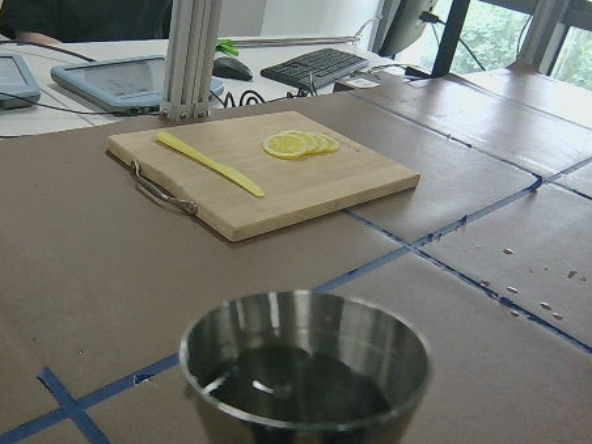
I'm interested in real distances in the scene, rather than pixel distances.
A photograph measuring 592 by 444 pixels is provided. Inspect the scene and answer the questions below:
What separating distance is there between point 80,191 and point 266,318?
454 mm

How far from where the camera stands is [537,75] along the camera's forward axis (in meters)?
1.673

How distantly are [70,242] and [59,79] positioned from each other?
0.721m

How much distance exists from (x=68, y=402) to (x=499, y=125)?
0.997 meters

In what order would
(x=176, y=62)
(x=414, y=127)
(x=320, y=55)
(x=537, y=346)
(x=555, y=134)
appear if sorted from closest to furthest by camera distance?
(x=537, y=346)
(x=176, y=62)
(x=414, y=127)
(x=555, y=134)
(x=320, y=55)

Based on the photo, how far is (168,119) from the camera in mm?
821

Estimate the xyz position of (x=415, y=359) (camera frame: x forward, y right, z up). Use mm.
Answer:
(201, 39, -45)

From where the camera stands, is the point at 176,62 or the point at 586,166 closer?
the point at 176,62

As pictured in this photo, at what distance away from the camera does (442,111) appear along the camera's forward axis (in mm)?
1166

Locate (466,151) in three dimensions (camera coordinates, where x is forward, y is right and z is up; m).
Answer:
(0.994, 0.270, 0.112)

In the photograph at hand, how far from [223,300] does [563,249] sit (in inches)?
17.57

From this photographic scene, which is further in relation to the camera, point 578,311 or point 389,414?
point 578,311

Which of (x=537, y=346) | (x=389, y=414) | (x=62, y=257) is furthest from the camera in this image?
(x=537, y=346)

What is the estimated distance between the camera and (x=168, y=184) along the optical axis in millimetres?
646

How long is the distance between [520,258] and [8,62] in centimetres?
98.0

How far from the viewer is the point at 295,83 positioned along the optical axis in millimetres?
1483

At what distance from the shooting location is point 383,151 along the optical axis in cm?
91.4

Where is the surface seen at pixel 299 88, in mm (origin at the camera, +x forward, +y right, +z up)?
(1475, 7, 322)

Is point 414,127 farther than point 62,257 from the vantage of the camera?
Yes

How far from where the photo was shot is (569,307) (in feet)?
2.058

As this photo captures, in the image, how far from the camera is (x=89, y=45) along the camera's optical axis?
1455 mm

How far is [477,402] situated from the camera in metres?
0.471

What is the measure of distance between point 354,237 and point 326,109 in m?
0.432
